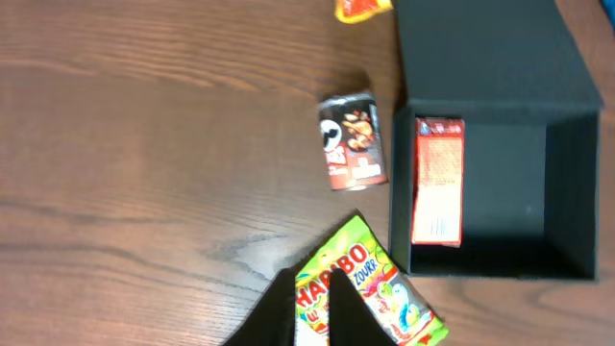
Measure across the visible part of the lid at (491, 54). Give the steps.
Physical size ≈ 18.4 cm
Opposite edges: (403, 54), (578, 54)
Apparent size = 578 - 403 = 175 px
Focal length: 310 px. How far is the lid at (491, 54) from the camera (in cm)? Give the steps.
Distance = focal length × physical size / apparent size = 310 × 18.4 / 175 = 32.6 cm
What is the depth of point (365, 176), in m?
0.336
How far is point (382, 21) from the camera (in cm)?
40.3
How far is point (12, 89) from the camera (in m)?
0.422
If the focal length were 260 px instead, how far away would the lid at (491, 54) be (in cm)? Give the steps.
Distance = focal length × physical size / apparent size = 260 × 18.4 / 175 = 27.3 cm
